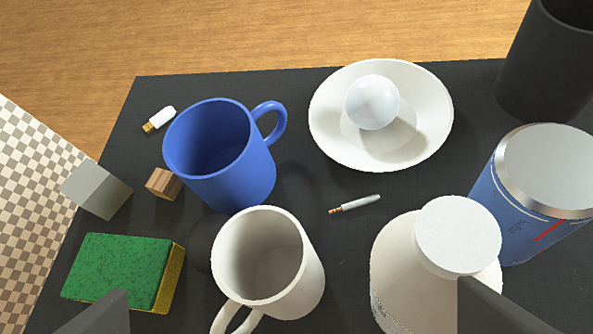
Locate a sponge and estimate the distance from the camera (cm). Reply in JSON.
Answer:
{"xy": [127, 270], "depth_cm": 31.9}

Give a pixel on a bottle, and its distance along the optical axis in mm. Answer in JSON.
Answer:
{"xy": [444, 250], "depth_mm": 126}

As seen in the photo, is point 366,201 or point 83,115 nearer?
point 366,201

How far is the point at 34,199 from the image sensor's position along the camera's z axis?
67.1 centimetres

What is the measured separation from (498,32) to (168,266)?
56.57 inches

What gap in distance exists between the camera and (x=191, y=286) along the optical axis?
33.6 cm

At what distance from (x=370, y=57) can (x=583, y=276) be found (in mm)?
1194

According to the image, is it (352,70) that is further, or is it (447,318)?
(352,70)

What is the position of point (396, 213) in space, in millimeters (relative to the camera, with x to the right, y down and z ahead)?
(96, 45, 332)

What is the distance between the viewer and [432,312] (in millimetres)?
155

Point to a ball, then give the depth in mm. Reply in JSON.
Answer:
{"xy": [204, 241], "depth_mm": 294}

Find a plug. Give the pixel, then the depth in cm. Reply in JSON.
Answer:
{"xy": [356, 203], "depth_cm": 33.7}

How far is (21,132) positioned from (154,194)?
1.447 feet

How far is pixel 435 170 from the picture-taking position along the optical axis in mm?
346

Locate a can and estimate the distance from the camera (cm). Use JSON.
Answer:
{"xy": [537, 187], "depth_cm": 19.9}

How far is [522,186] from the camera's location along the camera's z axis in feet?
0.658

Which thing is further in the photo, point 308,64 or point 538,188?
point 308,64

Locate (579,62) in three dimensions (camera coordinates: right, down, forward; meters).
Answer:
(0.227, -0.084, 0.276)

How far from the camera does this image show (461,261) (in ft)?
0.406

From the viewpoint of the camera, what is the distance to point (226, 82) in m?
0.462

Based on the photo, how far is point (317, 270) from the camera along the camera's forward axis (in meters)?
0.269

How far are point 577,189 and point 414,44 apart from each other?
1287 mm

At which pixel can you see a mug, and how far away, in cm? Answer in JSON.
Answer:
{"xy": [265, 268], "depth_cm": 32.6}
